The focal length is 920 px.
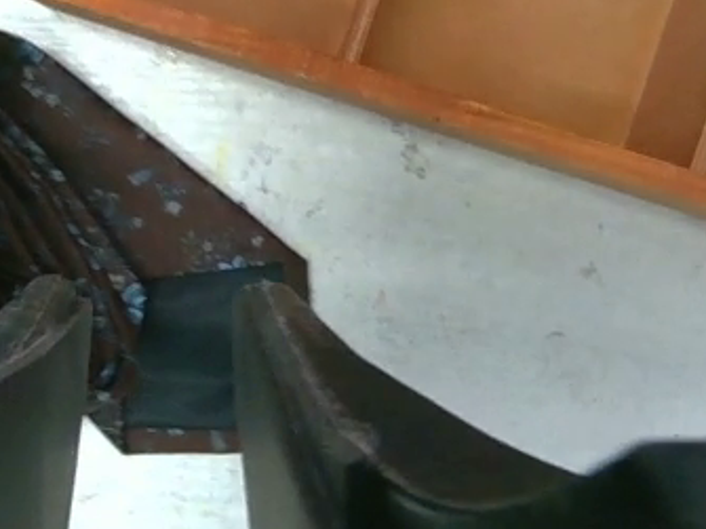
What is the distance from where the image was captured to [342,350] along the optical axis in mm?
110

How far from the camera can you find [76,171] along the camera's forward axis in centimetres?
24.7

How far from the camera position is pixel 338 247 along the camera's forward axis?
273mm

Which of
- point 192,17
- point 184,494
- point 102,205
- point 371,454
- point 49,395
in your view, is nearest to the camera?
point 371,454

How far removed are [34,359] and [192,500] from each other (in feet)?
0.621

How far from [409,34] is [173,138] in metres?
0.074

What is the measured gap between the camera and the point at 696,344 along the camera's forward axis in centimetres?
28.5

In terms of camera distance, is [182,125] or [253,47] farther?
[182,125]

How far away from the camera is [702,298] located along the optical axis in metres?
0.284

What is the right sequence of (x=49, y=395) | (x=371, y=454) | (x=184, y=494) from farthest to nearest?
(x=184, y=494) > (x=49, y=395) > (x=371, y=454)

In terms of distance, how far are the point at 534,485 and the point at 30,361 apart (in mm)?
55

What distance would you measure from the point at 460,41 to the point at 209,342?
111 mm

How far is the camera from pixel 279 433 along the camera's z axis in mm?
101

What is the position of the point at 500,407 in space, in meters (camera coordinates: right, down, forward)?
(0.041, 0.041, 0.283)

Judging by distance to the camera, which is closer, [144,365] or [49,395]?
[49,395]

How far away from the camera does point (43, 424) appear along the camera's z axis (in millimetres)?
106

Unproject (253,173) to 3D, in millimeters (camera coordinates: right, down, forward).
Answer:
(-30, -27, 268)

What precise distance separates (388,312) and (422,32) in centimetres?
8.1

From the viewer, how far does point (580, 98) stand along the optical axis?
0.878ft

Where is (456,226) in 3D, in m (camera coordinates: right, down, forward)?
(0.028, -0.011, 0.275)

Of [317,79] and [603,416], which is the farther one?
[603,416]

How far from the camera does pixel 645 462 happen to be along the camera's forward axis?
3.7 cm

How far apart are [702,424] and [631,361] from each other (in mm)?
27
